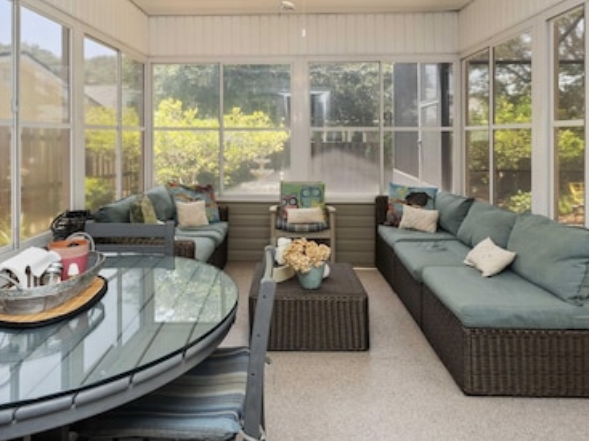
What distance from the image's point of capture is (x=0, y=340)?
1475 mm

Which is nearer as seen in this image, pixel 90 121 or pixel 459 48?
pixel 90 121

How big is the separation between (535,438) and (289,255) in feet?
5.57

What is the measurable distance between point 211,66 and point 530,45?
3.48 meters

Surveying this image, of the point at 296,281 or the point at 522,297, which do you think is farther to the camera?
the point at 296,281

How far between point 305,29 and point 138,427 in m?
5.10

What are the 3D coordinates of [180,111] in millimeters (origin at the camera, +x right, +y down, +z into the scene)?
(-1376, -1322, 5992)

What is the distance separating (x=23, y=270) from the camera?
1.68 meters

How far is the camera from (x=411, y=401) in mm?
2768

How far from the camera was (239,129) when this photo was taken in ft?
19.8

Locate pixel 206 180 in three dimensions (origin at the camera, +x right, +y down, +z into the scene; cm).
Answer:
(-107, -50, 610)

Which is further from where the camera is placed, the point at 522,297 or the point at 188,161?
the point at 188,161

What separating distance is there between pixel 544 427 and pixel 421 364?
32.3 inches

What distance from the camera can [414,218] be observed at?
17.0ft

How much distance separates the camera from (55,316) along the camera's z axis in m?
1.63

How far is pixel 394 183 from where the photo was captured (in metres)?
5.93

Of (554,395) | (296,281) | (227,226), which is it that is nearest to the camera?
(554,395)

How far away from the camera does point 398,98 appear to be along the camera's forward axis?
5.94 m

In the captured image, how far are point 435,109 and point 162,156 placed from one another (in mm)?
3304

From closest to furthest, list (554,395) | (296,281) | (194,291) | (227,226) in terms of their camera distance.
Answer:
(194,291)
(554,395)
(296,281)
(227,226)

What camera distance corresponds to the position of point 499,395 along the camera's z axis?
112 inches

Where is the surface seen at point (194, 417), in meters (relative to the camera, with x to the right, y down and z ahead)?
(-0.31, 0.60, 1.60)

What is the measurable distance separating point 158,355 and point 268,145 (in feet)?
15.7
